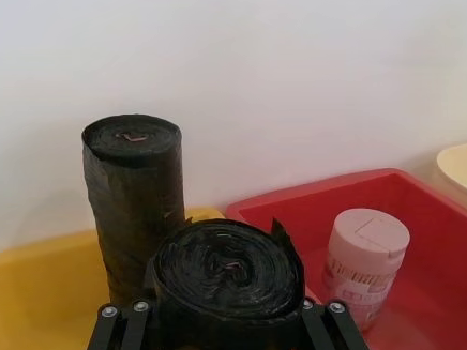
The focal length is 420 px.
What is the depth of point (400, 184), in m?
0.39
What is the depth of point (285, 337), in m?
0.14
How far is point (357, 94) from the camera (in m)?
0.34
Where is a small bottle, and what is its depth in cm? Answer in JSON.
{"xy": [370, 240], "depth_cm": 28.7}
